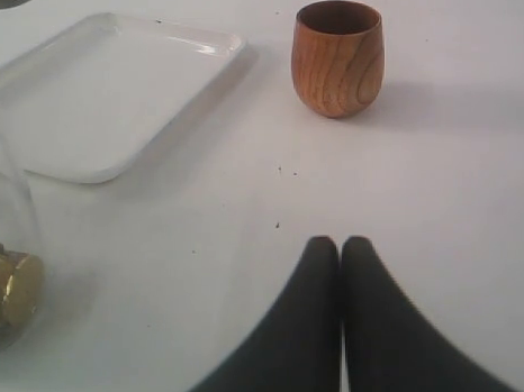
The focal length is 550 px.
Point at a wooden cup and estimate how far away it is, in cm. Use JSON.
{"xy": [339, 57], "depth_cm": 41.6}
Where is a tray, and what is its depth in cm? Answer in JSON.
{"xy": [115, 85], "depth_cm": 49.4}
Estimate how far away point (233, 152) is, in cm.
42.0
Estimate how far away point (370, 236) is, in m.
0.35
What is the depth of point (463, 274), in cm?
32.8
